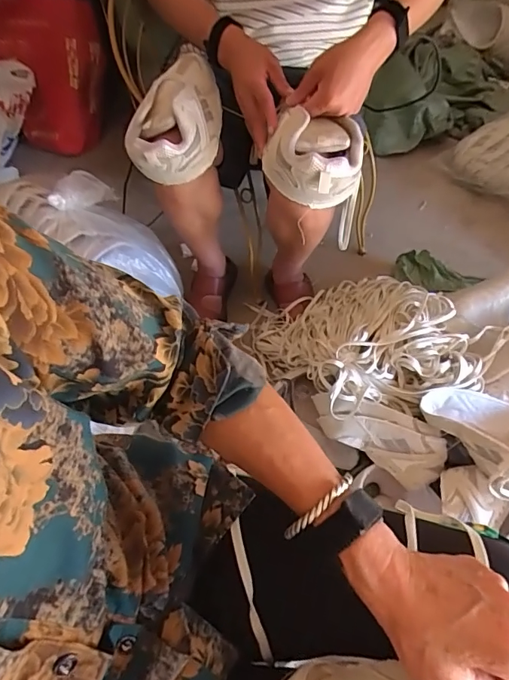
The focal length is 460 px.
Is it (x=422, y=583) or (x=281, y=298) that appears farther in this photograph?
(x=281, y=298)

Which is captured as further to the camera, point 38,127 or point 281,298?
point 38,127

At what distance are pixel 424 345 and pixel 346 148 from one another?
1.129 ft

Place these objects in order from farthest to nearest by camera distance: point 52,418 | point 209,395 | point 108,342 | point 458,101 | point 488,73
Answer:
point 488,73 → point 458,101 → point 209,395 → point 108,342 → point 52,418

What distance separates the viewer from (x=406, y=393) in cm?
78.4

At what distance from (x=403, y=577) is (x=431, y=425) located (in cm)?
52.5

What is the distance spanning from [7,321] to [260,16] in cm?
110.6

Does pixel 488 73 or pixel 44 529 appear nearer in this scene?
pixel 44 529

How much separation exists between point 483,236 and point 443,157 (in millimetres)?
399

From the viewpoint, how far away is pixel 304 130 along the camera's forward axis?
70.7 centimetres

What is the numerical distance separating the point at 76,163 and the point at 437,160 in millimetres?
1342

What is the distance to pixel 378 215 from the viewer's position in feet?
5.068

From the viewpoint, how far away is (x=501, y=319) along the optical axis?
869 mm

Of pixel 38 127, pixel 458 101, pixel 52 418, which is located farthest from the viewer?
pixel 458 101

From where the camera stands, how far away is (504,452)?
0.659 meters

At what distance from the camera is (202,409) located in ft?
1.020

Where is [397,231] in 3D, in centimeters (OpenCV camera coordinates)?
(46.1, -35.2, 147.1)

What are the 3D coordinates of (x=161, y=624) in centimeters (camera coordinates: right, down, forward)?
(-6.6, 20.1, 32.2)

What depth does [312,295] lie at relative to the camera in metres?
1.087

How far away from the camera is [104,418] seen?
0.336m

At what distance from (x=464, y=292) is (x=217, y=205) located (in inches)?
21.46

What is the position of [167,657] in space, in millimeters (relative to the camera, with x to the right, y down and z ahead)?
(-57, 208, 299)

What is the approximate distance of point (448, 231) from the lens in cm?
141.6
